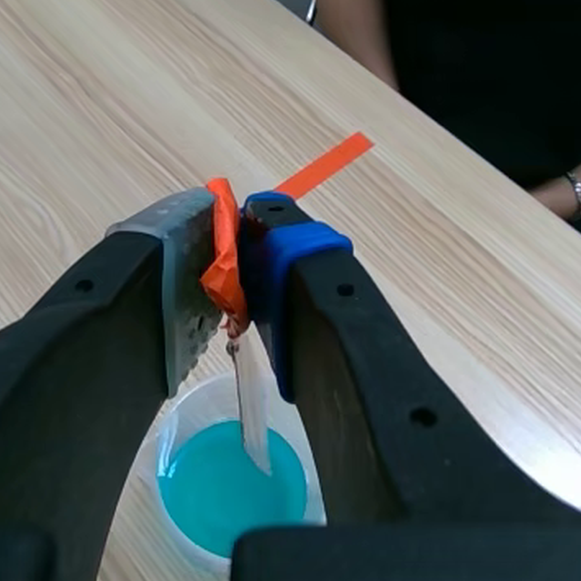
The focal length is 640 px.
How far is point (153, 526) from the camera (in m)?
0.372
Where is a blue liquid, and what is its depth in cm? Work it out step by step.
Position in the image: (218, 498)
Edges: (171, 514), (294, 454)
Size in pixels = √((294 - 171)² + (514 - 454)²) = 137 px
Actual size ≈ 7.7 cm
Depth = focal length · actual size / size in pixels = 640 · 7.7 / 137 = 36.0 cm
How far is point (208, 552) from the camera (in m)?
0.349
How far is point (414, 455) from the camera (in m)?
0.061
